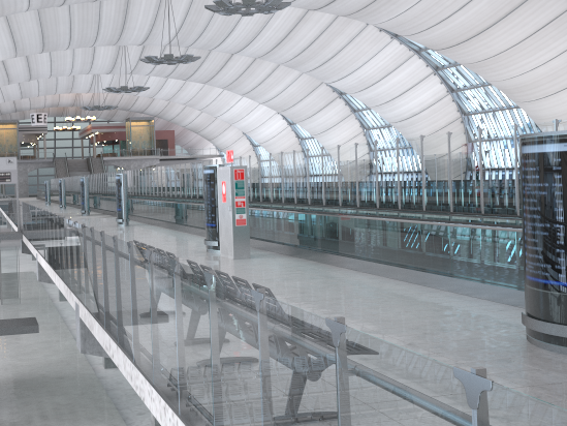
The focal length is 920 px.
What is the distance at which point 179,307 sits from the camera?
19.7ft

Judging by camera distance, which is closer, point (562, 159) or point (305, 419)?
point (305, 419)

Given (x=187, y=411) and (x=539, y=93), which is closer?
(x=187, y=411)

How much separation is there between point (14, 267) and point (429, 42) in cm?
2773

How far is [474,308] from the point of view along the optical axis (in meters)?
10.6

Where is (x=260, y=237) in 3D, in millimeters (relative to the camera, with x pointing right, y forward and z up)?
(-513, 20408, -537)

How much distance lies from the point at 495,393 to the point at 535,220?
6067 millimetres

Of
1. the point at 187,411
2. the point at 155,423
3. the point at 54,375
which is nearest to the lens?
the point at 187,411

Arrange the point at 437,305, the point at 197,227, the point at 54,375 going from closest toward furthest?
the point at 437,305, the point at 197,227, the point at 54,375

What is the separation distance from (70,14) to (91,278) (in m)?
52.8

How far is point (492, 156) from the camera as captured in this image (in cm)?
1404

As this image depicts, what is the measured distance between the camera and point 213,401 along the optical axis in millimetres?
5225

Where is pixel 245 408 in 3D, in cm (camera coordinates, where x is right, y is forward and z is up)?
(-19, 458, -97)

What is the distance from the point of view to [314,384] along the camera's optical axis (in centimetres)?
360

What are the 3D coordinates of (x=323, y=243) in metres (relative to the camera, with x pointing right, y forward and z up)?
(0.72, 16.71, -0.55)

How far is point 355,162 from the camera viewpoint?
745 inches

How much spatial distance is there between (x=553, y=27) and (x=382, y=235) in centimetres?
4053

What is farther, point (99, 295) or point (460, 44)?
point (460, 44)

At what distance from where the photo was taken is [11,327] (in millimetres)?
23549

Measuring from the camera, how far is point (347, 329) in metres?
3.25

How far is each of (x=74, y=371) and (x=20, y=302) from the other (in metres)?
20.0

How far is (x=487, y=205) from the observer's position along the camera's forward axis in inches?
560

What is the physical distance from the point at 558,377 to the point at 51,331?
36042mm
